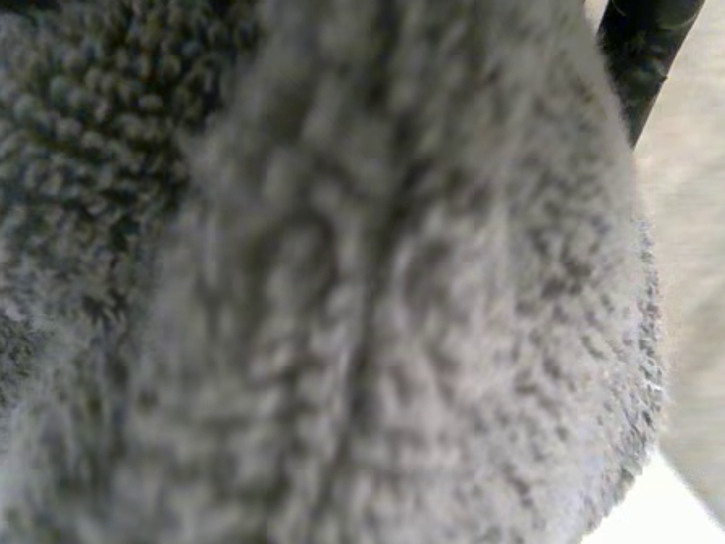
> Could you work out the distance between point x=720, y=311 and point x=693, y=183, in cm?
About 12.0 centimeters
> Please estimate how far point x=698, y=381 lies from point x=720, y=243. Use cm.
About 12.3 centimeters
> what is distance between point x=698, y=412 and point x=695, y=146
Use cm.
About 24.1 centimeters
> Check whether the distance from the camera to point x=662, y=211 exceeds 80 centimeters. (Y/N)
N
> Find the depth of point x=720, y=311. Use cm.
About 55.4 centimeters
